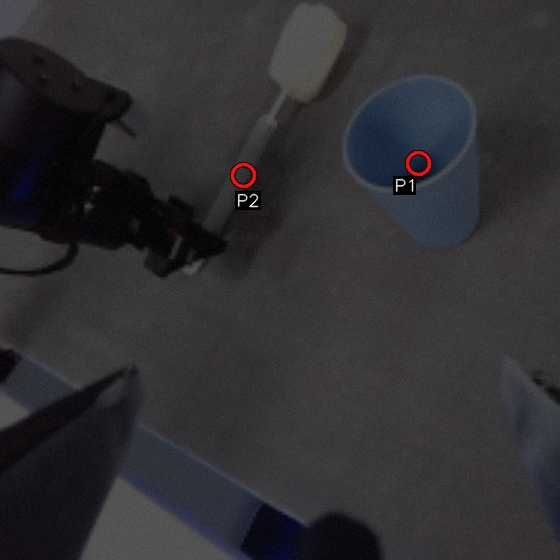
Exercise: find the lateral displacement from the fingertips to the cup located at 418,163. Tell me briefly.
It comes to 7 centimeters right.
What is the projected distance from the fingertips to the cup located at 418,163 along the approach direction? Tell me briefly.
28 centimeters more.
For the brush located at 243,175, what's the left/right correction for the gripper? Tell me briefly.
Something like 8 centimeters left.
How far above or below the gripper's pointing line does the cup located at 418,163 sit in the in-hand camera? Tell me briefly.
It's 1 centimeter up.
